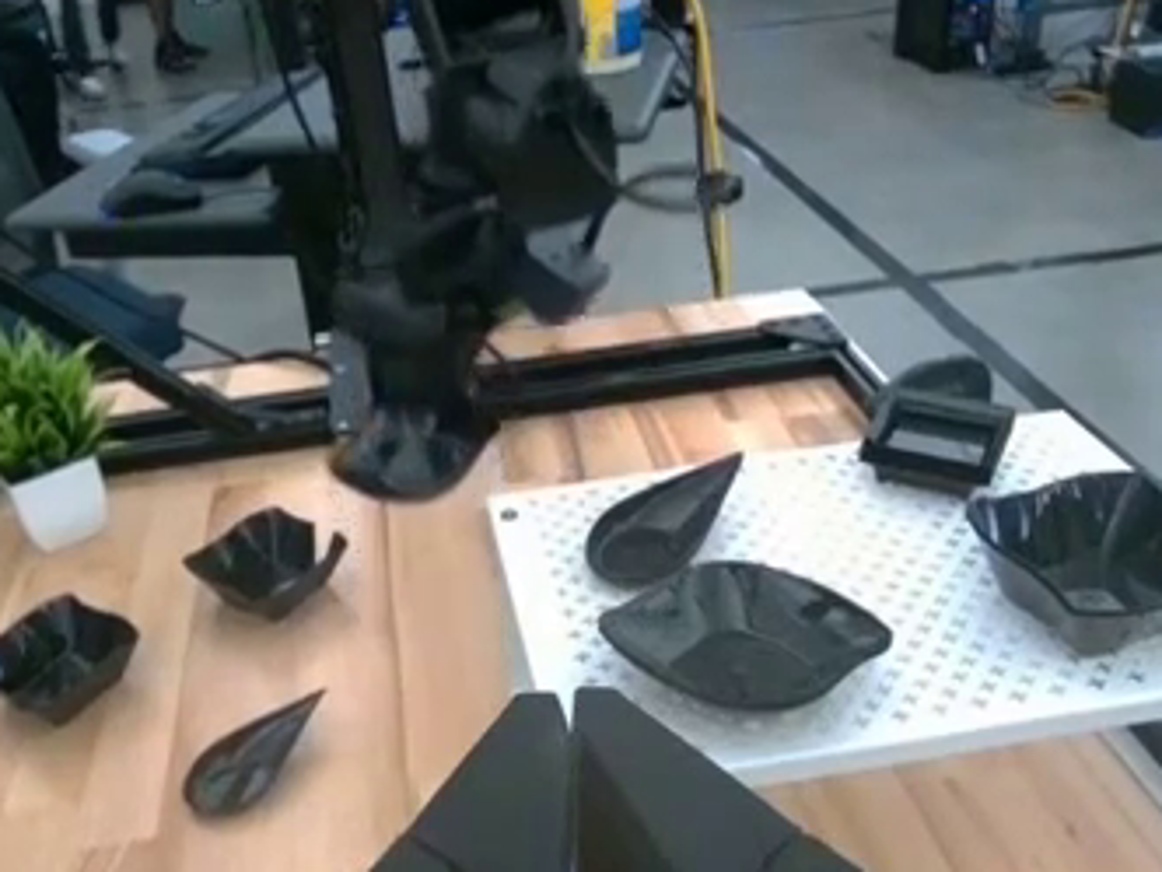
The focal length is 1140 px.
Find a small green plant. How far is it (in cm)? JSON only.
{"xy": [26, 425], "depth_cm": 78.7}
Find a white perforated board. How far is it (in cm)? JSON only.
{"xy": [974, 688], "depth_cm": 44.6}
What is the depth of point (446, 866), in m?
0.07
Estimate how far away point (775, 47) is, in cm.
533.8
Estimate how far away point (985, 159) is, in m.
3.80
